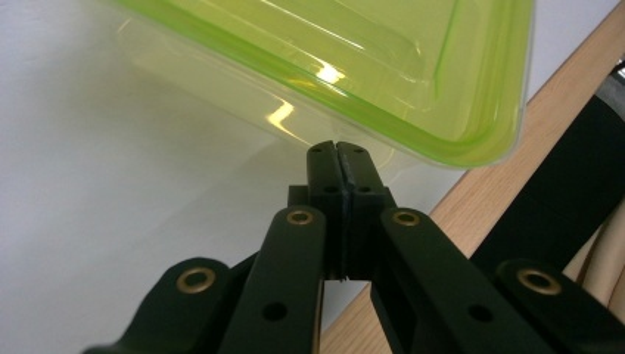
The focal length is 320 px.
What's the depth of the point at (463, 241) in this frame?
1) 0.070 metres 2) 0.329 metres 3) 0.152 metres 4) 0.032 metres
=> 3
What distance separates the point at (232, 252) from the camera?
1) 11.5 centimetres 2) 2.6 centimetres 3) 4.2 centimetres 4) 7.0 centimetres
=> 1
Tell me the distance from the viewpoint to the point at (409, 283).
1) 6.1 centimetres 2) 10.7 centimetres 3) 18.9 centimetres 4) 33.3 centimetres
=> 1
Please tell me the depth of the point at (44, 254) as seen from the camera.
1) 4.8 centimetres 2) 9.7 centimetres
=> 2
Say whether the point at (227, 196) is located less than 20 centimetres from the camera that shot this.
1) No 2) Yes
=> 2
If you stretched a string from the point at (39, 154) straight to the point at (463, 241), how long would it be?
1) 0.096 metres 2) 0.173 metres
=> 2
